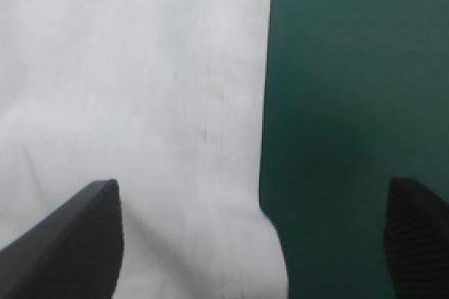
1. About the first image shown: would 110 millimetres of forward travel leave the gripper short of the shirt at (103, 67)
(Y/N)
N
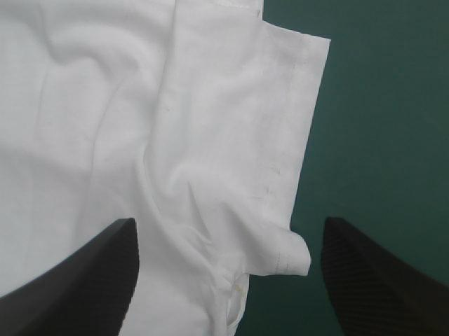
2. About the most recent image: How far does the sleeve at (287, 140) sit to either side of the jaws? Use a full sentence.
The lateral offset of the sleeve at (287, 140) from the gripper fingertips is 45 millimetres to the right.
